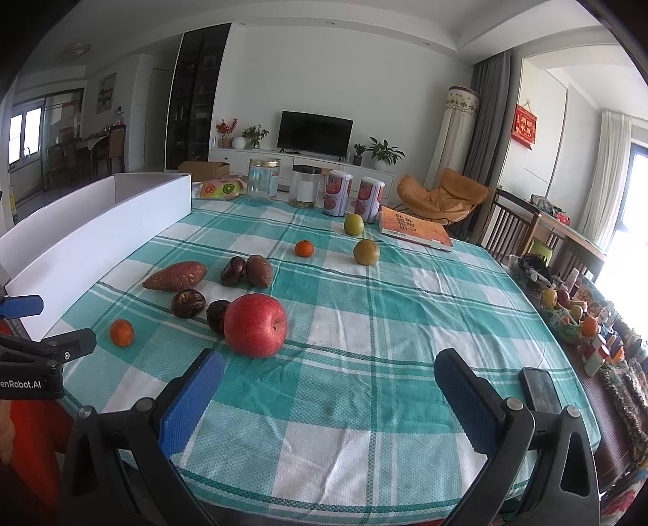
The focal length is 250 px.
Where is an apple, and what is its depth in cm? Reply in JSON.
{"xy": [255, 325], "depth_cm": 22.3}
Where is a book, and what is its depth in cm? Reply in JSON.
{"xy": [399, 225], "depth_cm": 64.5}
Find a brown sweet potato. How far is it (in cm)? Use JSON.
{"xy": [178, 276], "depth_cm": 29.6}
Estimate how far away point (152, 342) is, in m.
0.23
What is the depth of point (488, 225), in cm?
207.8
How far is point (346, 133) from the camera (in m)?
2.65
